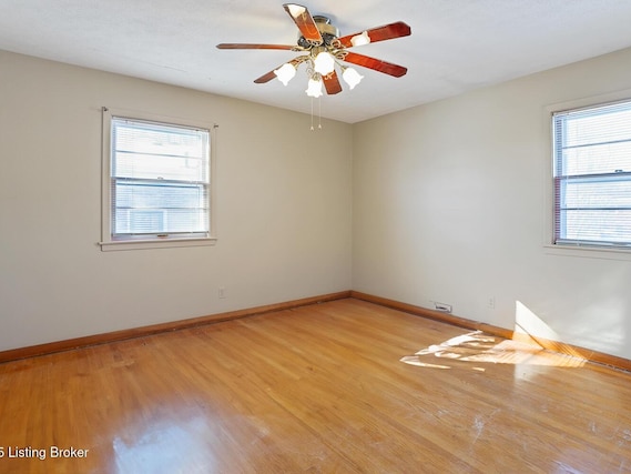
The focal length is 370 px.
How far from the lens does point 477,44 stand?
2926mm

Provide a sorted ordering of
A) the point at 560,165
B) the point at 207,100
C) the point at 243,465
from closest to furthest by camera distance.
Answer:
1. the point at 243,465
2. the point at 560,165
3. the point at 207,100

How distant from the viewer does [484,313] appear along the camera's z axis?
158 inches

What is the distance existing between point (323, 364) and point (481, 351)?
151 centimetres

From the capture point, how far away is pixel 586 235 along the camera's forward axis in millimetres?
3239

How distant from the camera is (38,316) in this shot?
327 centimetres

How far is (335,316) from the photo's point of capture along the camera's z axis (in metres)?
4.57

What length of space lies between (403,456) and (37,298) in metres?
3.26

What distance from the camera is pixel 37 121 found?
10.6ft

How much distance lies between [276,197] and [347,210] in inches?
50.1

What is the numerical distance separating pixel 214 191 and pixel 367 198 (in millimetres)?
2216

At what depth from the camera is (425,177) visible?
4.57 meters

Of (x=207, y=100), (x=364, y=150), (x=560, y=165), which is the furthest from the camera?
(x=364, y=150)

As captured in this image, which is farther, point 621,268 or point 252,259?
point 252,259

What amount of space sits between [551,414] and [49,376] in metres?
3.59

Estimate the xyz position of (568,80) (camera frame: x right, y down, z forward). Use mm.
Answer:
(2259, -1396, 3285)

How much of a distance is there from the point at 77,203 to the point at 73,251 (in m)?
0.44

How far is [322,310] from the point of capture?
487 centimetres

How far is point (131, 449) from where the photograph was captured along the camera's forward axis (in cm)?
200

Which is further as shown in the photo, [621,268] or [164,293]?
[164,293]

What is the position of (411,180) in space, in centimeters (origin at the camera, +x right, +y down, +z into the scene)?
(124, -73, 473)

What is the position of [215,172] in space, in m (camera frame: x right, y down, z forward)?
(-1.15, -0.74, 4.25)
